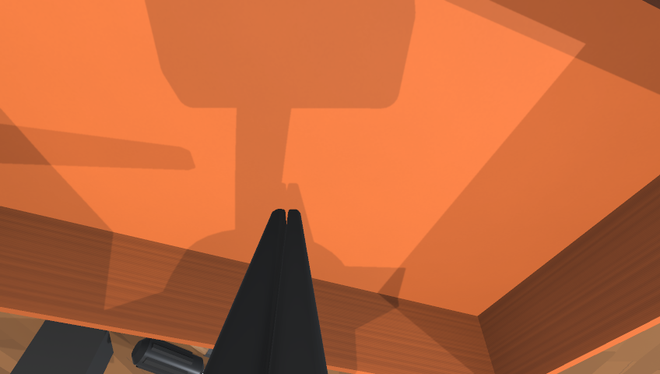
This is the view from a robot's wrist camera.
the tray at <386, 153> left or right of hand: right
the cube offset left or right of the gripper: left by 4.8 inches
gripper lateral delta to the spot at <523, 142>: right by 2.7 inches
